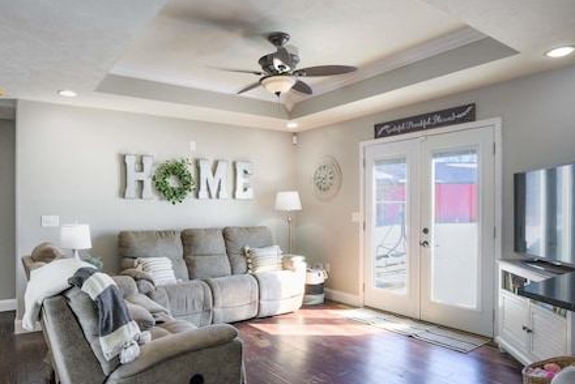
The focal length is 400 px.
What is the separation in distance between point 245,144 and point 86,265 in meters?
3.92

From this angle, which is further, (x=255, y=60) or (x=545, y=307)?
(x=255, y=60)

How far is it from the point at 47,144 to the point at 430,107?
14.1ft

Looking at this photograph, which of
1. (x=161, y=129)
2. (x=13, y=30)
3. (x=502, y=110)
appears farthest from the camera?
(x=161, y=129)

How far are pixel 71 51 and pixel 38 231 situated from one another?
2346 millimetres

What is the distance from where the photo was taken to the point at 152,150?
16.3ft

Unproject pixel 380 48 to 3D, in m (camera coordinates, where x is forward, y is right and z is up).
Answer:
(3.94, 0.88, 1.38)

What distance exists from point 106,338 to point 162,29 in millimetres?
2479

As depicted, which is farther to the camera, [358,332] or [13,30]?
[358,332]

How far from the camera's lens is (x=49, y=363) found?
10.5 ft

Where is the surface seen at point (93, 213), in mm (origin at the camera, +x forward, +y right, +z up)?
(4531, -2291, -254)

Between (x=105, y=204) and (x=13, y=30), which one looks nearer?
(x=13, y=30)

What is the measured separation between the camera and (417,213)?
4.82 meters

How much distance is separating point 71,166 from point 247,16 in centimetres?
276

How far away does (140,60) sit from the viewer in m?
3.93

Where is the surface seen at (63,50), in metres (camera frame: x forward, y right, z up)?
(2.71, -1.63, 1.03)

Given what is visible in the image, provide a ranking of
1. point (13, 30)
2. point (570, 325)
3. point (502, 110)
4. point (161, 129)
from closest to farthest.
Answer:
point (13, 30), point (570, 325), point (502, 110), point (161, 129)

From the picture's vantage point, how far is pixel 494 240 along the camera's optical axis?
13.8ft

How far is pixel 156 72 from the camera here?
4282 mm

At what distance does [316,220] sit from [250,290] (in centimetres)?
176

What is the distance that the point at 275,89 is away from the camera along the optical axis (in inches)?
136

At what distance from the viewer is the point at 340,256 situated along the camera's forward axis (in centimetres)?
570

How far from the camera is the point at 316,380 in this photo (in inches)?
127
